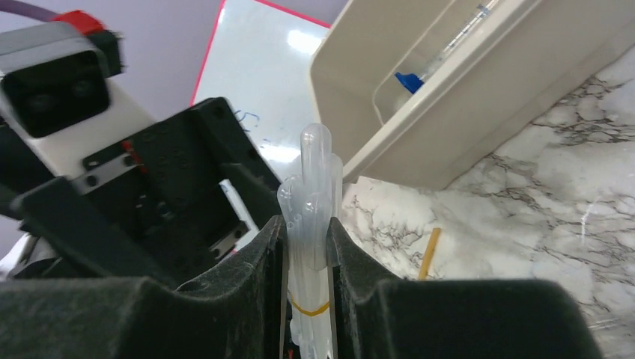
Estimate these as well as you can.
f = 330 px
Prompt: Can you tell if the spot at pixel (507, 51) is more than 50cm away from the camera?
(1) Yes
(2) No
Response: 2

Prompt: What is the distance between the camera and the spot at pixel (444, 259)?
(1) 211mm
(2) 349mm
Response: 2

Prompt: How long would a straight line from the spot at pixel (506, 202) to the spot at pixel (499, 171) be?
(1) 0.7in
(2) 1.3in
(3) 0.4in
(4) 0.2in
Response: 2

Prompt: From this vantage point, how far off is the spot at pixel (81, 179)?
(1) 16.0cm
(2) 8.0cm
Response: 1

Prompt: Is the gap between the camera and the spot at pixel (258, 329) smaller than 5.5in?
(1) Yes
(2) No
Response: 1

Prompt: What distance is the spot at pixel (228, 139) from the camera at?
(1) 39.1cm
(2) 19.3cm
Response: 2

